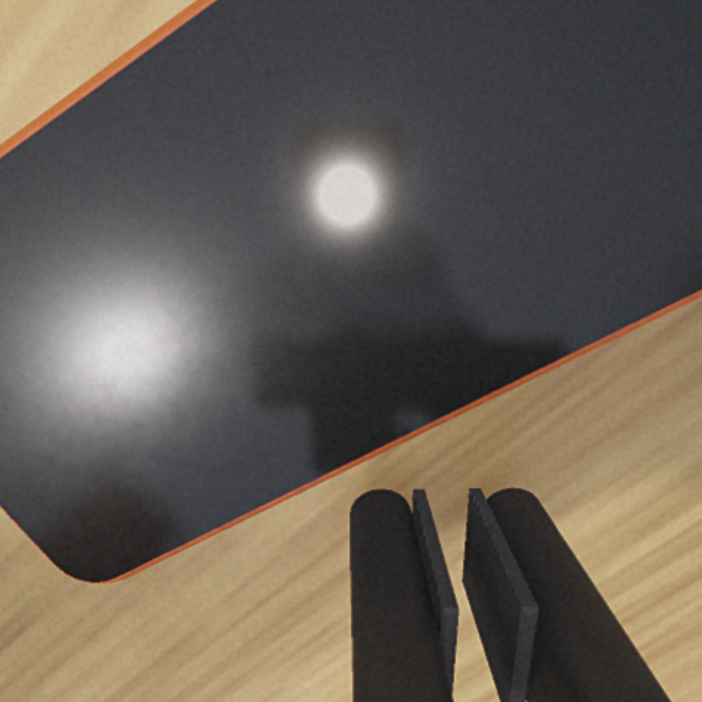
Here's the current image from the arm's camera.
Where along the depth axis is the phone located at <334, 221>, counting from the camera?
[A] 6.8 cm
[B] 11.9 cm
[A] 6.8 cm
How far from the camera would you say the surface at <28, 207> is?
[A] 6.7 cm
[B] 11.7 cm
[A] 6.7 cm
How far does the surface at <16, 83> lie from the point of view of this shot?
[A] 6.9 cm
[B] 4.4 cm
[A] 6.9 cm
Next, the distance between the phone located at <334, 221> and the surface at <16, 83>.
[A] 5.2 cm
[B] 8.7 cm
[A] 5.2 cm
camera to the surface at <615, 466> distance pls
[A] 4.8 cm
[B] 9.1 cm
[B] 9.1 cm
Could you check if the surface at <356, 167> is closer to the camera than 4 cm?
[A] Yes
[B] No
[B] No
